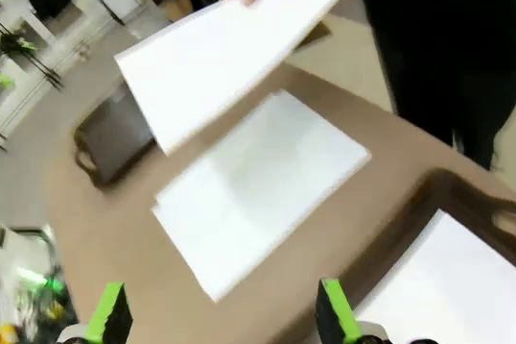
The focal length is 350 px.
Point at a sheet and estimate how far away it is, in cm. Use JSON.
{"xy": [247, 192], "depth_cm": 51.6}
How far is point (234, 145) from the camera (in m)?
0.579
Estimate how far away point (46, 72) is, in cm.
377.1
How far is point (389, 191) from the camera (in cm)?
40.6
